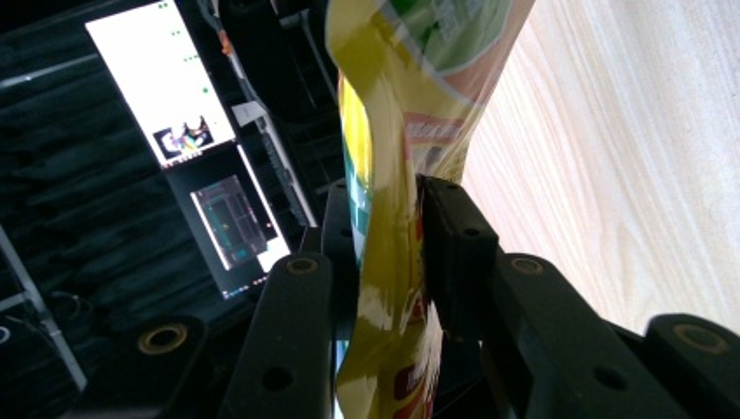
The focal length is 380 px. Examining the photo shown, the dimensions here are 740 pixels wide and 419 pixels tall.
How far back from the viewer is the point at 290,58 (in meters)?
1.28

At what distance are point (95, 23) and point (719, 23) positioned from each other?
2.01 metres

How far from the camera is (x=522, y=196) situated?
36.1cm

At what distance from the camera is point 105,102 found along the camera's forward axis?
2114 mm

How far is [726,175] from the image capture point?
0.19 m

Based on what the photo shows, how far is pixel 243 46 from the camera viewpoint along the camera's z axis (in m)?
1.23

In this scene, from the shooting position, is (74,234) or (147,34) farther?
(74,234)

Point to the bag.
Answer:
[397,201]

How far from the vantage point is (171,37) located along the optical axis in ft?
5.32

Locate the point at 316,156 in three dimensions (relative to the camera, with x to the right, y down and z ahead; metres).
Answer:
(-0.291, -0.294, 2.083)

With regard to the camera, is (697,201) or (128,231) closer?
(697,201)

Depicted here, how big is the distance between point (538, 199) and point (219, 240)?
175.7cm

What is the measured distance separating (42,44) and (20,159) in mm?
639

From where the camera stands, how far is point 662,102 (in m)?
0.21

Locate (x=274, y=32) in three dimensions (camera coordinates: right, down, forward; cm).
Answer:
(-32.1, -60.0, 127.5)

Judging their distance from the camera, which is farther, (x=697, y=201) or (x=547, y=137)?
(x=547, y=137)

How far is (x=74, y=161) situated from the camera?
83.19 inches

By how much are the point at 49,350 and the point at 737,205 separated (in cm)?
287.8
